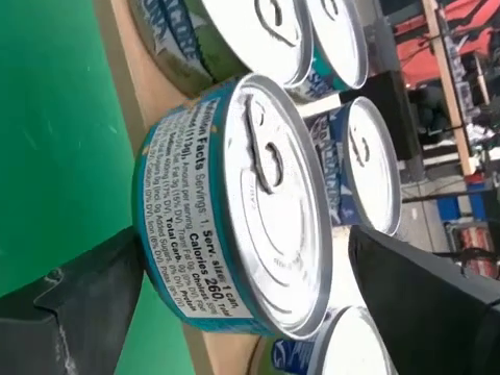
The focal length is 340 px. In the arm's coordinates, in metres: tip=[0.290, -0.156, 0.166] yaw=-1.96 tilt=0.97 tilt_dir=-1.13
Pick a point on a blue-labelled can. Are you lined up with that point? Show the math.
Blue-labelled can: pixel (230, 209)
Spot straight below the gripper: (256, 242)
Error right in the picture ≈ -0.025 m
Error up in the picture ≈ 0.005 m
Picture right, in the arm's axes = (cos(yaw), sin(yaw)) = (cos(-1.96), sin(-1.96)) = (-0.379, -0.925)
Picture up, in the arm's axes = (-sin(yaw), cos(yaw)) = (0.925, -0.379)
Move = error right × picture right + error up × picture up = -0.025 × (-0.379, -0.925) + 0.005 × (0.925, -0.379) = (0.014, 0.021) m
Target = tip + move = (0.290, -0.156) + (0.014, 0.021) = (0.304, -0.135) m
Distance to move = √(0.014² + 0.021²) = 0.025 m
Lined up (within 0.02 m)? 0.025 ≥ 0.02, so no
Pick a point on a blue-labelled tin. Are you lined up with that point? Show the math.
Blue-labelled tin: pixel (344, 350)
Spot straight below the gripper: (256, 242)
Error right in the picture ≈ 0.055 m
Error up in the picture ≈ -0.038 m
Picture right, in the arm's axes = (cos(yaw), sin(yaw)) = (cos(-1.96), sin(-1.96)) = (-0.379, -0.925)
Picture up, in the arm's axes = (-sin(yaw), cos(yaw)) = (0.925, -0.379)
Move = error right × picture right + error up × picture up = 0.055 × (-0.379, -0.925) + (-0.038) × (0.925, -0.379) = (-0.056, -0.036) m
Target = tip + move = (0.290, -0.156) + (-0.056, -0.036) = (0.234, -0.192) m
Distance to move = √((-0.056)² + (-0.036)²) = 0.067 m
Lined up (within 0.02 m)? 0.067 ≥ 0.02, so no
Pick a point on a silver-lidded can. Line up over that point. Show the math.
Silver-lidded can: pixel (215, 40)
Spot straight below the gripper: (256, 242)
Error right in the picture ≈ -0.021 m
Error up in the picture ≈ 0.066 m
Picture right, in the arm's axes = (cos(yaw), sin(yaw)) = (cos(-1.96), sin(-1.96)) = (-0.379, -0.925)
Picture up, in the arm's axes = (-sin(yaw), cos(yaw)) = (0.925, -0.379)
Move = error right × picture right + error up × picture up = -0.021 × (-0.379, -0.925) + 0.066 × (0.925, -0.379) = (0.069, -0.006) m
Target = tip + move = (0.290, -0.156) + (0.069, -0.006) = (0.359, -0.162) m
Distance to move = √(0.069² + (-0.006)²) = 0.069 m
Lined up already (within 0.02 m)? 0.069 ≥ 0.02, so no
